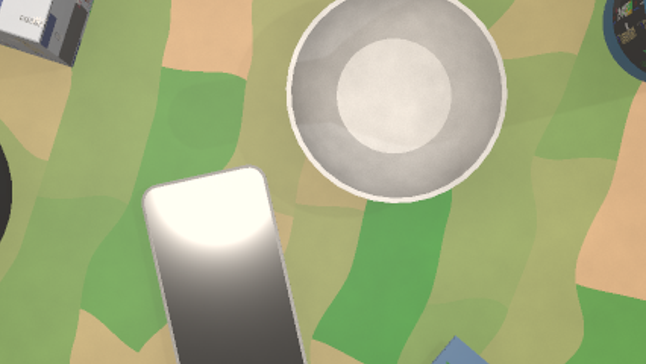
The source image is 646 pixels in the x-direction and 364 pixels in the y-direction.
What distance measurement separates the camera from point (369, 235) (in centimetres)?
127.6

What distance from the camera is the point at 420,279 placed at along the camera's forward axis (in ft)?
4.184

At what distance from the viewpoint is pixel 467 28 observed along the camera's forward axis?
1253mm

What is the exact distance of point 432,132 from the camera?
127.3cm

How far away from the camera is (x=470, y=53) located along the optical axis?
4.139 feet
